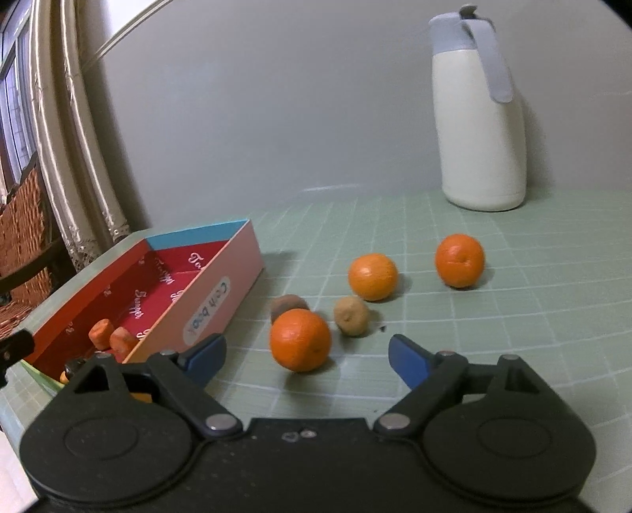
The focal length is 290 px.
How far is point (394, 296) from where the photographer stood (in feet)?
0.759

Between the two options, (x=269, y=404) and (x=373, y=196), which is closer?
(x=269, y=404)

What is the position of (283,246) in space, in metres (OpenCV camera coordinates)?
(-0.031, -0.028, 0.365)

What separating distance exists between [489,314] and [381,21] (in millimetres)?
452

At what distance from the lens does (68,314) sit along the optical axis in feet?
0.740

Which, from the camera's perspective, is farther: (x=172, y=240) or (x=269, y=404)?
(x=172, y=240)

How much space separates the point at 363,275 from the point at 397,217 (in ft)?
0.596

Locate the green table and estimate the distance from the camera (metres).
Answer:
(493,315), 0.181 metres

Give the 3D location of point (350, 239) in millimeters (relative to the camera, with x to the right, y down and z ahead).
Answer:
(49, -35, 342)

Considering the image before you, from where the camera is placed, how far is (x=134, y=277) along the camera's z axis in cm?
32.0

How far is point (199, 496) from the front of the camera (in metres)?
0.035

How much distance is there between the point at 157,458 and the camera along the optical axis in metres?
0.042

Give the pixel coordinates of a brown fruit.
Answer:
(288, 305)

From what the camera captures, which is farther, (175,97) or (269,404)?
(175,97)

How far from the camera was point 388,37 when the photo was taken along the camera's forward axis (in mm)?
344

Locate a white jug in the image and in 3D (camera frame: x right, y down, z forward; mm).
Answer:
(479, 118), at (198, -175, 265)

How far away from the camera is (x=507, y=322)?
171 mm

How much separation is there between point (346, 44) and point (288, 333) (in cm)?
45.6

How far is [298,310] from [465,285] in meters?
0.133

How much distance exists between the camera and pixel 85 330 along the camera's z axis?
24.3cm

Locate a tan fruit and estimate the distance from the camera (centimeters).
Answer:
(351, 315), 19.4 centimeters
